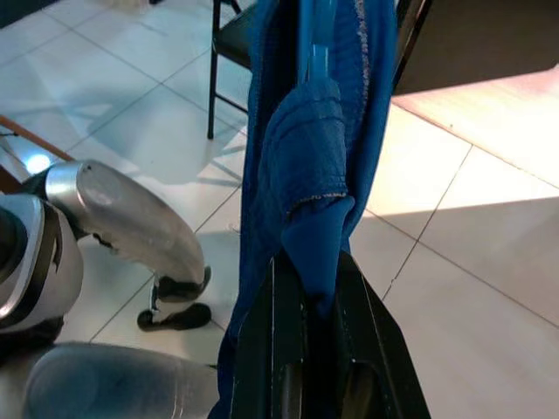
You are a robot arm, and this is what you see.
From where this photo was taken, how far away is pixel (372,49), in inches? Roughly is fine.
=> 4 in
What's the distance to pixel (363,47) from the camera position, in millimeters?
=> 108 mm
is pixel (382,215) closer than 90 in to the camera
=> yes
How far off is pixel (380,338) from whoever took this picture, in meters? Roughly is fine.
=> 0.07 m
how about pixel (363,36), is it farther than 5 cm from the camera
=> yes
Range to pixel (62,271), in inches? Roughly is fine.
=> 13 in
